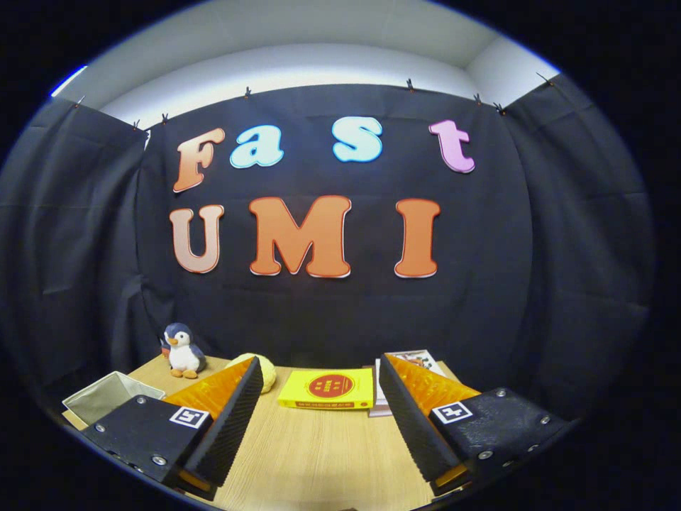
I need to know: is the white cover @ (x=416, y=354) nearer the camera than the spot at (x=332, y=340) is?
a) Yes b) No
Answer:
a
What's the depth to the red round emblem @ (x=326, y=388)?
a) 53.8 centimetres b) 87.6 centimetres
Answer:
a
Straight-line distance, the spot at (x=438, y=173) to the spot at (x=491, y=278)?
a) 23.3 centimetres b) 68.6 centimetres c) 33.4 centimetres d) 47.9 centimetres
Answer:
d
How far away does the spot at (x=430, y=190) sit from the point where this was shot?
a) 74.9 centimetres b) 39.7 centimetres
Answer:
a
